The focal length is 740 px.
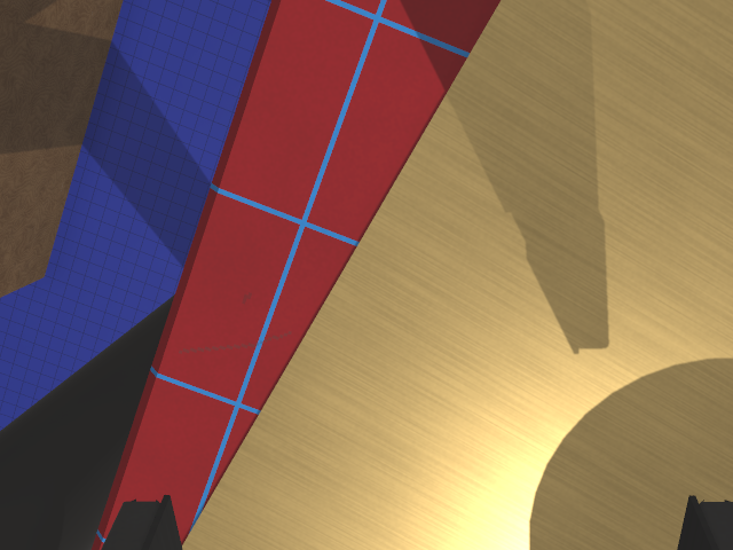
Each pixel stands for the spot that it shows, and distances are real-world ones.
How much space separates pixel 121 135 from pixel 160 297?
210 millimetres

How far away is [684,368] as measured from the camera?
0.455 feet

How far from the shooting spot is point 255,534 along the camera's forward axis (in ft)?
0.501

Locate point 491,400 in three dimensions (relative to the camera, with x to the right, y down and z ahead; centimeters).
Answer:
(2.4, 2.4, 14.3)

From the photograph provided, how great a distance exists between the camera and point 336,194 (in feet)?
0.448

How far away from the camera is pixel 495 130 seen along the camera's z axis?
0.431 ft

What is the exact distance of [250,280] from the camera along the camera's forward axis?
0.463 feet

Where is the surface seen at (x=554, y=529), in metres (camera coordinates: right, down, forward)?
(0.038, 0.051, 0.148)

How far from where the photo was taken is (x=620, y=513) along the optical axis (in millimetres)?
146

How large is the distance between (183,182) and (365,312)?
85.4 cm

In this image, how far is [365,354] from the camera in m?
0.142

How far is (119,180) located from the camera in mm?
958

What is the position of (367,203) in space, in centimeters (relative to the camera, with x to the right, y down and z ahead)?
(0.0, -1.3, 13.6)

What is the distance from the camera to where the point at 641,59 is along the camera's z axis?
127 millimetres

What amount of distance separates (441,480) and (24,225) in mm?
847
